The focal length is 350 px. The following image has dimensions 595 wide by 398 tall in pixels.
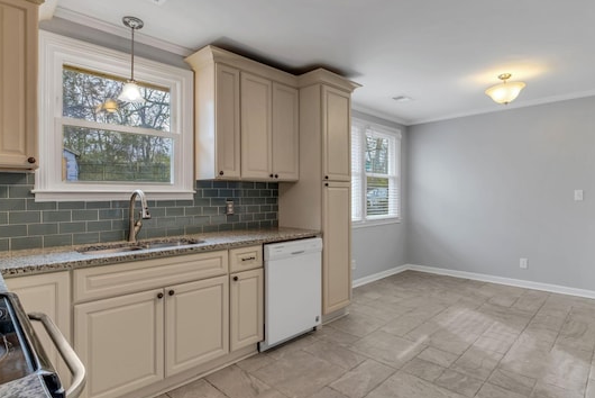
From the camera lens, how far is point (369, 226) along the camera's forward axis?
15.7 ft

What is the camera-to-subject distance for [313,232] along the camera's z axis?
3.20m

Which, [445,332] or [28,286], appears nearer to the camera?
[28,286]

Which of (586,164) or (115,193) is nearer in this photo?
(115,193)

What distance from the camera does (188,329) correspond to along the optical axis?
7.57 feet

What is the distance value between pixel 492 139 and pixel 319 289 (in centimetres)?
330

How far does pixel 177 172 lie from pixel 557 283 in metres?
4.53

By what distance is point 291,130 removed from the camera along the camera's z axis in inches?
132

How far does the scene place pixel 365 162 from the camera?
477 centimetres

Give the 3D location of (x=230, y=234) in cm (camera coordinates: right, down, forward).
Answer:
(-55, 29, 297)

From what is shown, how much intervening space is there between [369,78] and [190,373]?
9.93 ft

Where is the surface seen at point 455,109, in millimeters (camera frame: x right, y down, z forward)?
(2181, -1233, 4754)

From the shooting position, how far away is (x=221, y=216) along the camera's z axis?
10.4ft

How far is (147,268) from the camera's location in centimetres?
213

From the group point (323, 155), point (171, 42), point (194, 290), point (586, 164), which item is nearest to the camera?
point (194, 290)

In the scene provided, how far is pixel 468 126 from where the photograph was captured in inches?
192

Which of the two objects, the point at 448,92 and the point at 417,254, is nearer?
the point at 448,92

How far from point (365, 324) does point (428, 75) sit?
8.22ft

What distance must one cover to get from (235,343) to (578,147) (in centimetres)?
433

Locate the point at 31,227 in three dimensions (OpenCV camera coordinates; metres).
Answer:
(-1.62, 0.17, 2.24)

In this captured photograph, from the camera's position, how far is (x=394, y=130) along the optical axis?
5270mm

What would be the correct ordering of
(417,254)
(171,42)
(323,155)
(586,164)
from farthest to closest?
(417,254) > (586,164) > (323,155) > (171,42)

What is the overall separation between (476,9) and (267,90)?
1.71 m
